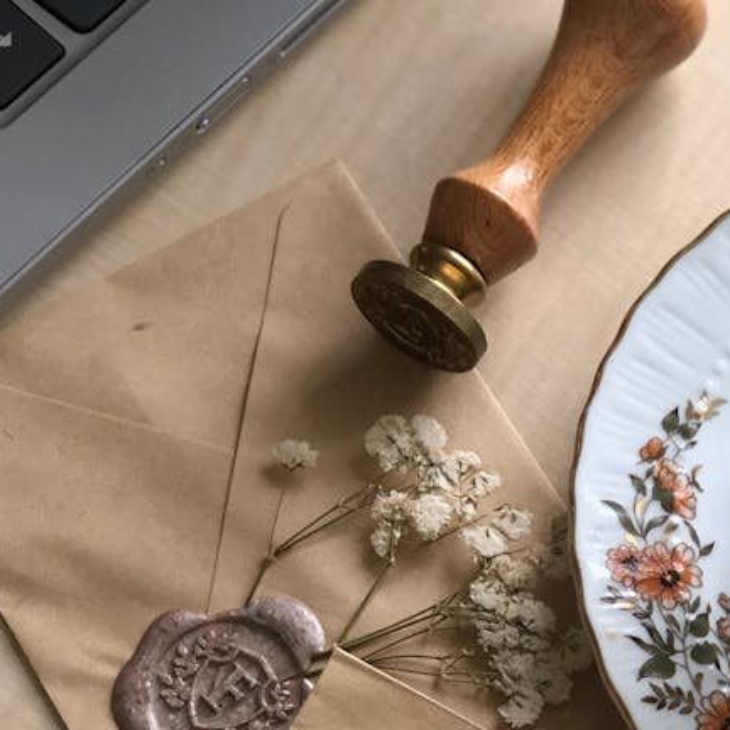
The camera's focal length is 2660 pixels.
The distance from the camera to the wax seal stamp located at x=544, y=134 is 0.474 m.
Along the camera's viewing axis, the dried white flower sprig is 0.472 m out.
The depth of the surface at x=504, y=217 is 0.464 m.
The estimated depth of the surface at x=382, y=561 from the camera is 0.476 m.
